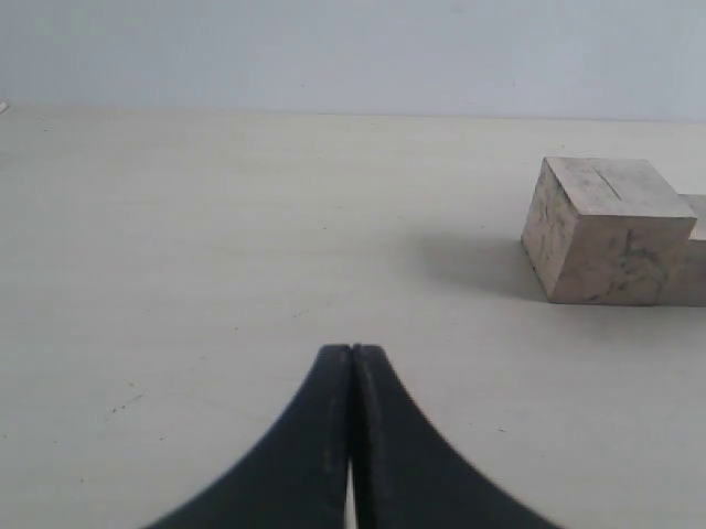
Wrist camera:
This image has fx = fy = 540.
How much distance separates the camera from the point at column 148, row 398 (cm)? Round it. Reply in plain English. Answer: The point at column 148, row 398 lies at roughly 32 centimeters from the camera.
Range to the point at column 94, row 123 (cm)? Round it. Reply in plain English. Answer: In this image, the depth of the point at column 94, row 123 is roughly 63 centimeters.
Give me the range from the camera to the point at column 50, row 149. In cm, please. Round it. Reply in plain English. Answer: The estimated depth of the point at column 50, row 149 from the camera is 57 centimeters.
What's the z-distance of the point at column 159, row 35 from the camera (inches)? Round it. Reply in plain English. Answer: From the viewpoint of this photo, the point at column 159, row 35 is 24 inches away.
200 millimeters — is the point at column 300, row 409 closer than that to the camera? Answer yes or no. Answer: Yes.
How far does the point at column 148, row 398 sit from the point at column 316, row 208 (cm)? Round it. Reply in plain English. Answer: Going straight from the point at column 316, row 208 to the point at column 148, row 398 covers 23 centimeters.
